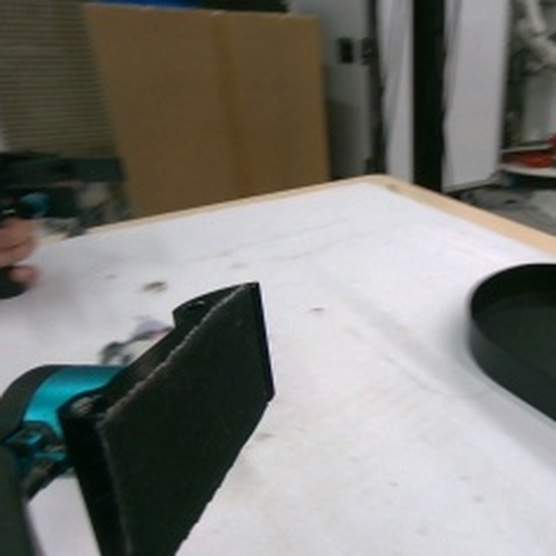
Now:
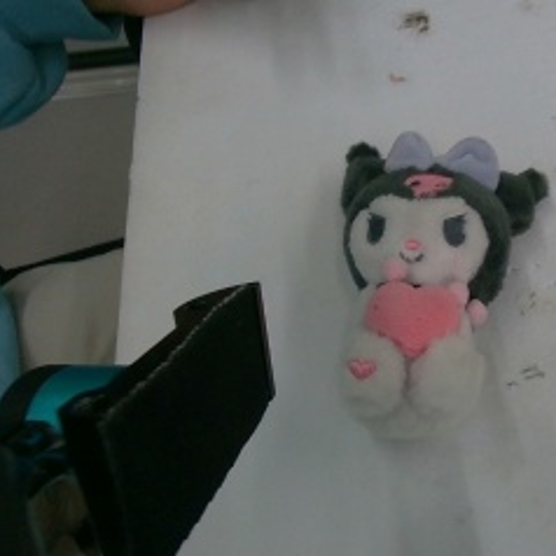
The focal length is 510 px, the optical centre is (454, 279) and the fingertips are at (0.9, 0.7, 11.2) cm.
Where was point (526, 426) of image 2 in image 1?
[263, 464]
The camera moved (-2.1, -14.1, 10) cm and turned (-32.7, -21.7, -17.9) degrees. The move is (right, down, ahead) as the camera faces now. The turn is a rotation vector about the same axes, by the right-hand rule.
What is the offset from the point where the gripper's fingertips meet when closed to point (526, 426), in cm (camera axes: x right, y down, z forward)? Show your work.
In image 1: (263, 464)
Lens distortion: small
Corrected for the turn = (263, 464) rotated by (32.7, 21.7, 17.9) degrees = (469, 129)
Disparity in y = 129 - 426 = -297 px
Pixels from centre = 129 - 279 = -150 px
Depth = (focal length * move down - pixels from centre * move ahead) / disparity = (510 * (-14.1) - (-150) * 10) / (-297) = (-7191 - (-1500)) / (-297) = -5691 / (-297) = 19.2 cm
Right of the camera = (x - centre x) * depth / focal length = (526 - 454) * 19.2 / 510 = 2.7 cm
Down from the camera = (y - centre y) * depth / focal length = (426 - 279) * 19.2 / 510 = 5.5 cm
Offset = (right, down, depth) - fingertips = (2.7, 5.5, 19.2) - (0.9, 0.7, 11.2) = (1.8, 4.8, 8.0) cm
Would the fingertips close on that exact spot? no
